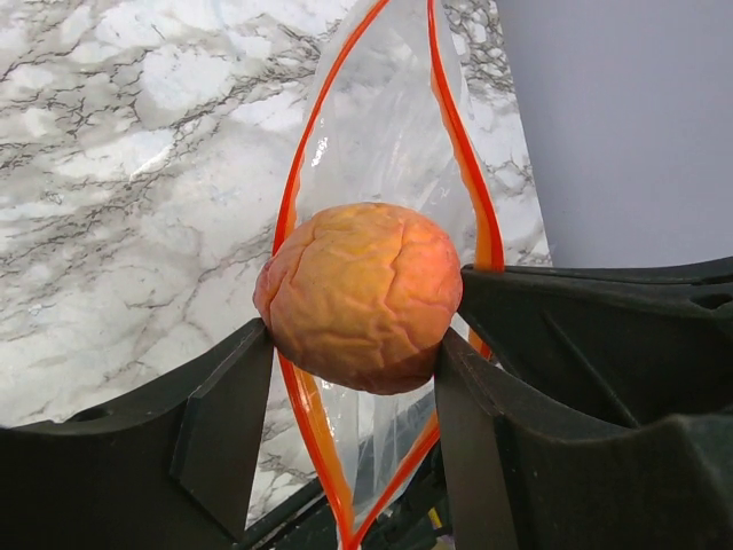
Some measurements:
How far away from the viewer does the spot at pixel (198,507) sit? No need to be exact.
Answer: ~8cm
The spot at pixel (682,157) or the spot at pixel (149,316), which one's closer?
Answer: the spot at pixel (149,316)
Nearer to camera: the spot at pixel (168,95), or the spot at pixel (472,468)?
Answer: the spot at pixel (472,468)
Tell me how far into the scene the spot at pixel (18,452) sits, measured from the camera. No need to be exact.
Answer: ~4cm
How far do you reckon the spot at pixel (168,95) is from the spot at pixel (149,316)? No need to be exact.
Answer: ~15cm
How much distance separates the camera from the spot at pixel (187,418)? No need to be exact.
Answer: ~8cm
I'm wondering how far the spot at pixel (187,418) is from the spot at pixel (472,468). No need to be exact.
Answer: ~6cm
